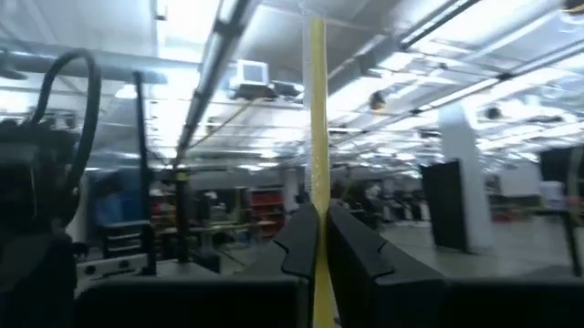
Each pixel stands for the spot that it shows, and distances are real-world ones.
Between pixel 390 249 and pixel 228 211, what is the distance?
4944mm

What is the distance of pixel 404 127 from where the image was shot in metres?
5.391

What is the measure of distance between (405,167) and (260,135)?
2.628m

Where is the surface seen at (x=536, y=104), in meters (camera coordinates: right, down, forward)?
(3.775, -0.926, 4.539)

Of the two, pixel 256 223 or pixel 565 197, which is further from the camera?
pixel 256 223

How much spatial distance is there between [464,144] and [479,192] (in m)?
0.744

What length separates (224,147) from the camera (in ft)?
16.318

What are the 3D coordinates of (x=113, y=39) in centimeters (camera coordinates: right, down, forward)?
(-198.3, -140.2, 331.8)

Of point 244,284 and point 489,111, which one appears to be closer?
point 244,284

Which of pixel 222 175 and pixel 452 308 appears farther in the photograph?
pixel 222 175

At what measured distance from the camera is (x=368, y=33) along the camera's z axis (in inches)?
132.94

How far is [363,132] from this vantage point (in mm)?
5324

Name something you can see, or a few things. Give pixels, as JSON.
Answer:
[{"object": "yellow stick", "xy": [318, 197]}]

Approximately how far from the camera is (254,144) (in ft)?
16.582

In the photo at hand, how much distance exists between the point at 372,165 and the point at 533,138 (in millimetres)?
2490

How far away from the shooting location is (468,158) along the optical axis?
4405 mm

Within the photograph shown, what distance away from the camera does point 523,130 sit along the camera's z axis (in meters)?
4.630

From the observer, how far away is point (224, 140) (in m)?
4.977
